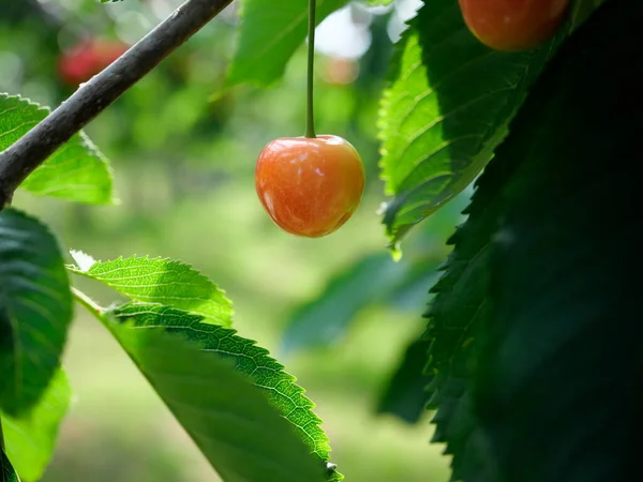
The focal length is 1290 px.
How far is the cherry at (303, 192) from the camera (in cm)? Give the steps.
Endpoints: (254, 182), (364, 182)
True size ≈ 2.2 cm
Size in pixels = 364 - 254 = 110 px
Distance = focal length × true size / size in pixels = 1290 × 2.2 / 110 = 25.8 cm
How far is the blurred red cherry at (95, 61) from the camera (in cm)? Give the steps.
Endpoints: (62, 79), (121, 42)
True size ≈ 5.2 cm
Size in pixels = √((121 - 62)² + (79 - 42)²) = 70 px
Distance = focal length × true size / size in pixels = 1290 × 5.2 / 70 = 95.8 cm
